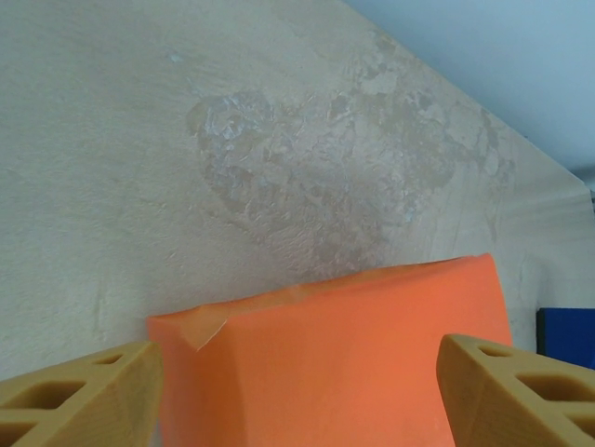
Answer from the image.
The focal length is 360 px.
The side-to-side move that centers the gripper on the thin bright orange paper sheet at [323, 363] is 0.8 centimetres to the right.
To line up on the thin bright orange paper sheet, the camera view shows the gripper should go down.
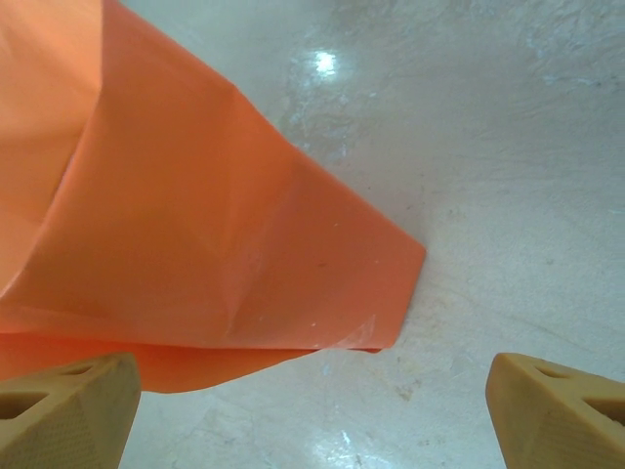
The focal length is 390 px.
The side-to-side move that centers the gripper on the orange paper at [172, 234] is 3.5 centimetres to the left.
To line up on the orange paper, the camera view shows the gripper should go up.
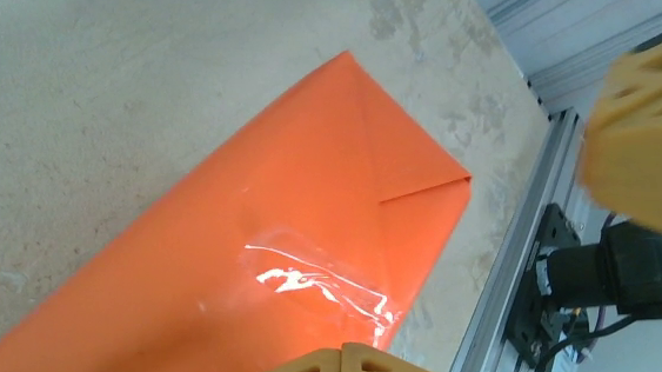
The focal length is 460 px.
The side-to-side move that centers the gripper on the orange paper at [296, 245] is 1.1 centimetres to the left.
To line up on the orange paper, the camera view shows the gripper should go up.
